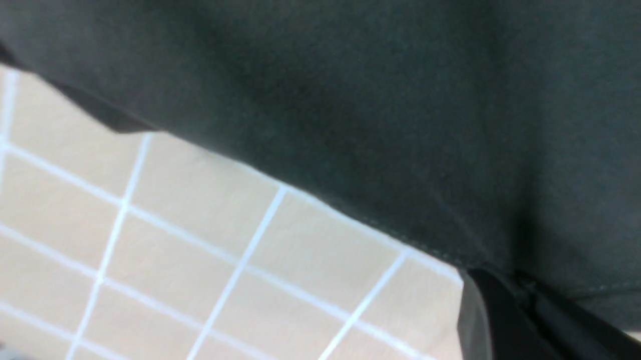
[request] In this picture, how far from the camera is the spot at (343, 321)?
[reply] 0.172 m
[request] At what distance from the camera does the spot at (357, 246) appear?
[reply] 0.155 m
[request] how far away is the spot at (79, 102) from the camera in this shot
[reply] 0.147 m
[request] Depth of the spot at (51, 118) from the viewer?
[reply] 0.152 m
